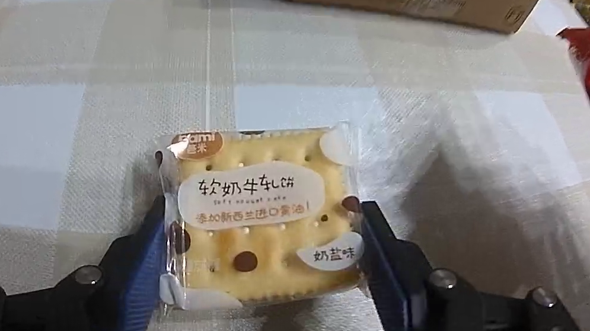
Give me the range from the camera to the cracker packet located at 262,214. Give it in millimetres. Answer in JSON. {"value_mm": 111}
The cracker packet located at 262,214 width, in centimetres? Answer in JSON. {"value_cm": 6.2}
